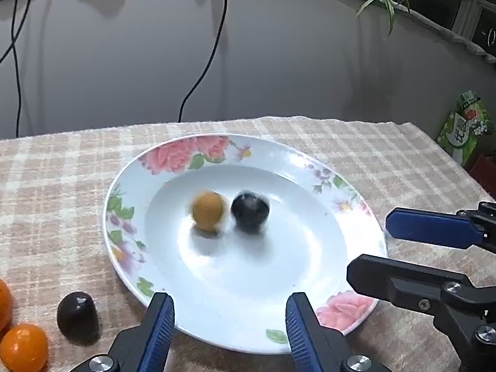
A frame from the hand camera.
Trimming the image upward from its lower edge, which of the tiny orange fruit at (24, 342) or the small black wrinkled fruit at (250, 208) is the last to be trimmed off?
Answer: the small black wrinkled fruit
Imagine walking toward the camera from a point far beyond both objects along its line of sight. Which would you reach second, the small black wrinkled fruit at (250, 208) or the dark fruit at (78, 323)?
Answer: the dark fruit
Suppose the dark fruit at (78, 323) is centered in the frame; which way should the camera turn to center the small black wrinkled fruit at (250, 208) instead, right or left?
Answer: right
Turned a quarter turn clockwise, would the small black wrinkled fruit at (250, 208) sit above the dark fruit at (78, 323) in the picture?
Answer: no
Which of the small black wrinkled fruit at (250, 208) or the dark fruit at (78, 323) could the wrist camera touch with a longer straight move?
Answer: the small black wrinkled fruit
